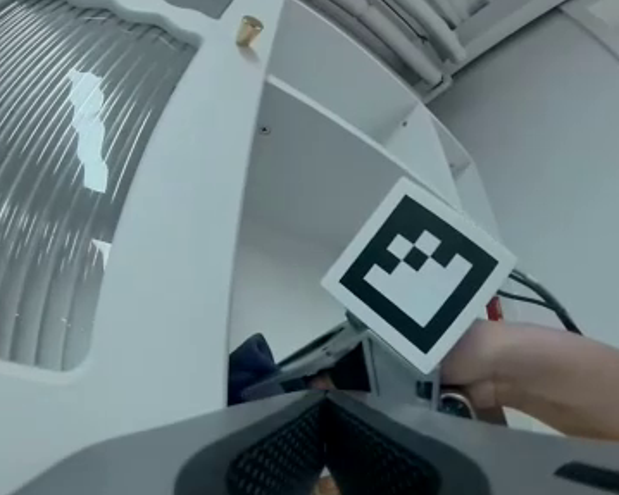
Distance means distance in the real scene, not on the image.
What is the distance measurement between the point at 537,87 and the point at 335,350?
1.42m

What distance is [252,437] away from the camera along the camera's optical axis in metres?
0.06

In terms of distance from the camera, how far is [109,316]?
9.1 cm

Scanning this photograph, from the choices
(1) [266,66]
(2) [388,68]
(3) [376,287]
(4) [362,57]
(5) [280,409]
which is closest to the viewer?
(5) [280,409]

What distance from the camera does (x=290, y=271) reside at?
0.47 metres

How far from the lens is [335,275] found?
0.12 meters

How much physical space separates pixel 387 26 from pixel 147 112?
115.6cm

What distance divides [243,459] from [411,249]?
9.8cm

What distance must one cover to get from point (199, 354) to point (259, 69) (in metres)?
0.23

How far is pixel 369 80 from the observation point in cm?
51.8

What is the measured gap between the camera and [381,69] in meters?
0.50

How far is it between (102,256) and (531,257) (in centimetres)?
108.6

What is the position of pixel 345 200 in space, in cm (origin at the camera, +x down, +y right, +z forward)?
(-7.6, 5.8, 41.5)

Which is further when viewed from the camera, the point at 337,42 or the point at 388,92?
the point at 388,92

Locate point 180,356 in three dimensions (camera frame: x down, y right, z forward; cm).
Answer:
(4.6, -5.6, 10.1)

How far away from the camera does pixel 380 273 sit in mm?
111

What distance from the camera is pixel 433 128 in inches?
21.38

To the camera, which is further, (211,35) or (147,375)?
(211,35)

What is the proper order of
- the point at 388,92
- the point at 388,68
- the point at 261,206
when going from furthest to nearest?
the point at 388,68 → the point at 388,92 → the point at 261,206

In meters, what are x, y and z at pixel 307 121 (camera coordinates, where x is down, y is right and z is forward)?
(-0.141, -0.003, 0.277)

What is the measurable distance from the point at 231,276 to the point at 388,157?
0.28 meters

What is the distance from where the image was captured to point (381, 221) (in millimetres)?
114

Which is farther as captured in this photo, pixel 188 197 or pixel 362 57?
pixel 362 57
